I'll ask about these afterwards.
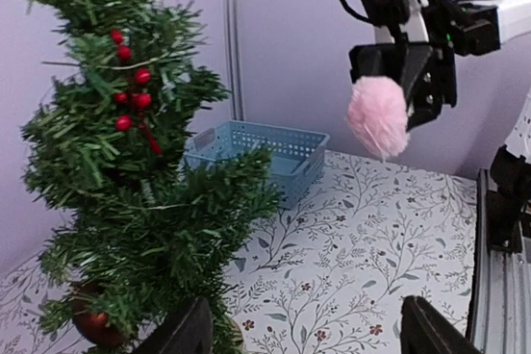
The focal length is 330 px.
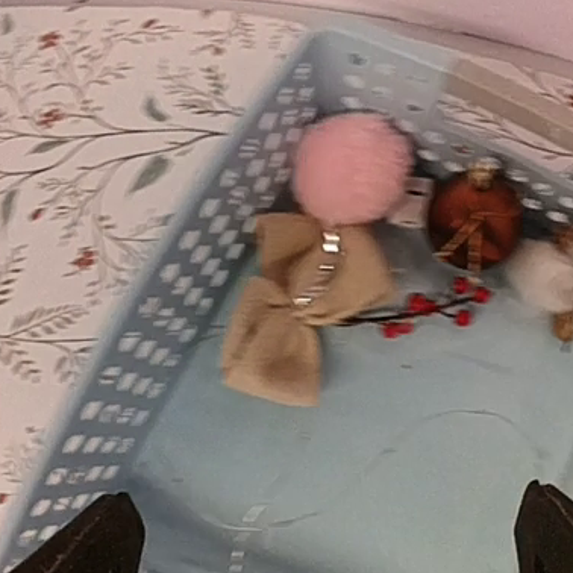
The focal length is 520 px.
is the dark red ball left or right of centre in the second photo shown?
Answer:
right
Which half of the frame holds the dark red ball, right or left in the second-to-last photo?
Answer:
left
